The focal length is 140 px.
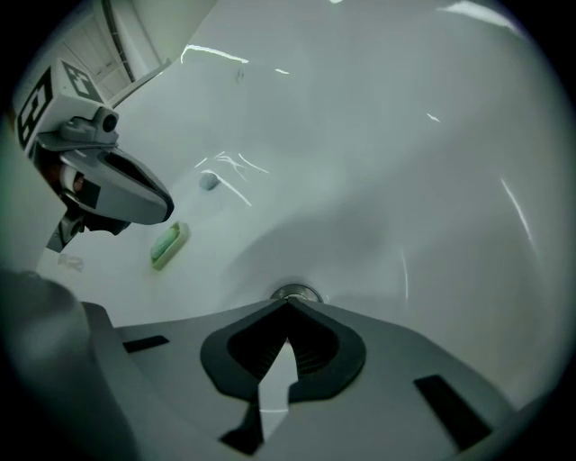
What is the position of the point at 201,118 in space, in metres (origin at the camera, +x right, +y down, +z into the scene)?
(-0.311, -0.392, 0.344)

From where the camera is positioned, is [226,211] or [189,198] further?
[189,198]

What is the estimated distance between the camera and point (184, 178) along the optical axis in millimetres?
404

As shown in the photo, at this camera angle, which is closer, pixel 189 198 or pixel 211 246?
pixel 211 246

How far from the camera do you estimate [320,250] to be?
0.638ft

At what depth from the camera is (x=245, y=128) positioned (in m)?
0.297

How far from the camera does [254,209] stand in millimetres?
250

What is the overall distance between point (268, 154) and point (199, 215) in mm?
214

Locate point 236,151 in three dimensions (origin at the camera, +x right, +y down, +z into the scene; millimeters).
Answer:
(-152, -223, 339)

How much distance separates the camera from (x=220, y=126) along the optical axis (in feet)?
1.100

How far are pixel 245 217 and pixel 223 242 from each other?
61 mm

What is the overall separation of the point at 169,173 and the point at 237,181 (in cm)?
44.1

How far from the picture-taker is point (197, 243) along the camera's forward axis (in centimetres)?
24.8

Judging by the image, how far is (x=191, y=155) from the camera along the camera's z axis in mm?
413

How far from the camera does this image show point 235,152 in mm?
341

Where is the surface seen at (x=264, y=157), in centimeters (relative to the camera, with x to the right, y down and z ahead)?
(-6.0, -17.0, 29.0)

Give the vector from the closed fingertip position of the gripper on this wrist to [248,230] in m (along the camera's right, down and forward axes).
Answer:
(-0.065, -0.054, 0.127)

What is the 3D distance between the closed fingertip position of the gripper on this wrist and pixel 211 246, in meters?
0.196

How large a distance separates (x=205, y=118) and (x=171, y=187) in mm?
294

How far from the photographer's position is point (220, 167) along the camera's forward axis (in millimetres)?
348

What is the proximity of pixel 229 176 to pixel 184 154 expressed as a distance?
32.1 centimetres

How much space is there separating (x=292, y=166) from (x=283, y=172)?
0.072ft
